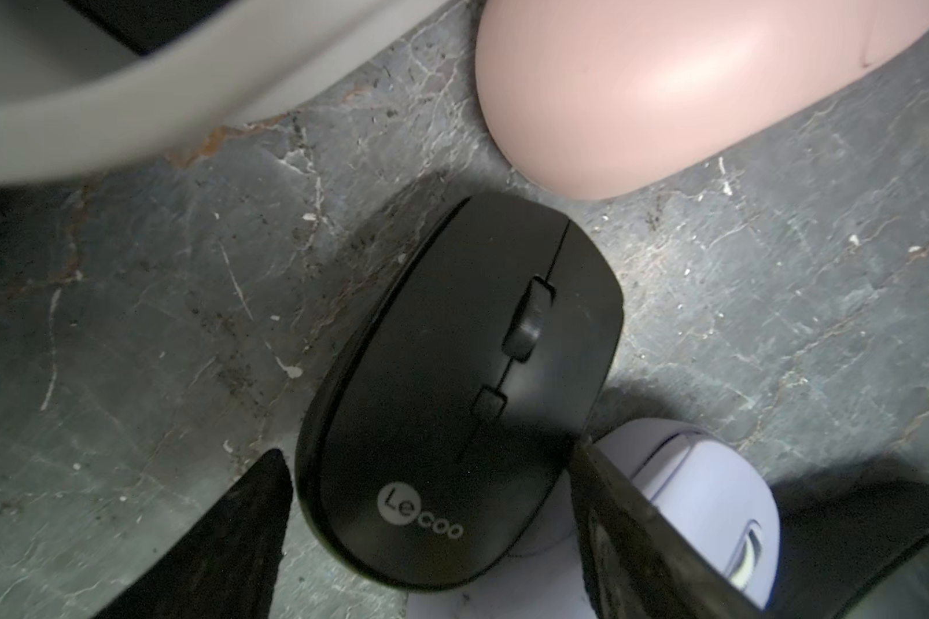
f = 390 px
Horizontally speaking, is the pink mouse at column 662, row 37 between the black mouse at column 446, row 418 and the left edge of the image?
No
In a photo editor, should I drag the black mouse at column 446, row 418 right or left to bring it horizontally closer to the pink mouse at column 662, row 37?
Right
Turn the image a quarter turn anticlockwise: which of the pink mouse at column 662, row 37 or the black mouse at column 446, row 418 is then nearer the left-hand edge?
The pink mouse
